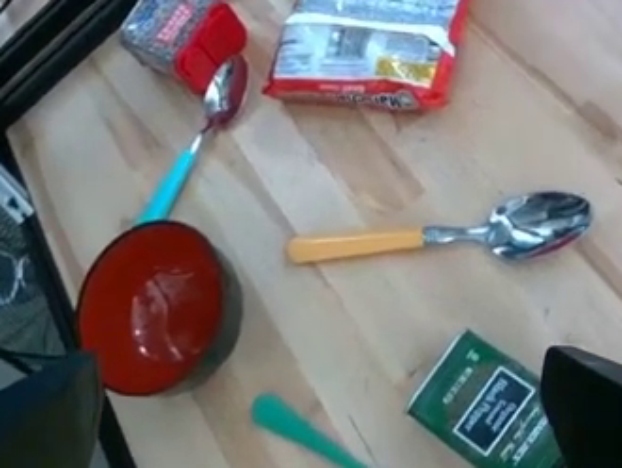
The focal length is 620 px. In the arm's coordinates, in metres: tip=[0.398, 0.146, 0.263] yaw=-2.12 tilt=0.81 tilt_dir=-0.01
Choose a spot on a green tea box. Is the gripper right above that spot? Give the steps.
Green tea box: pixel (494, 412)
Where the gripper would land: (524, 443)
Offset right in the picture ≈ -0.013 m
Offset up in the picture ≈ 0.015 m
Picture right, in the arm's axes = (cos(yaw), sin(yaw)) = (cos(-2.12), sin(-2.12)) = (-0.522, -0.853)
Picture up, in the arm's axes = (-sin(yaw), cos(yaw)) = (0.853, -0.522)
Move = offset right × picture right + offset up × picture up = -0.013 × (-0.522, -0.853) + 0.015 × (0.853, -0.522) = (0.020, 0.003) m
New position = tip + move = (0.398, 0.146) + (0.020, 0.003) = (0.418, 0.149) m
Length of the move = √(0.020² + 0.003²) = 0.02022 m
Lined up (within 0.02 m)? 0.02022 ≥ 0.02, so no
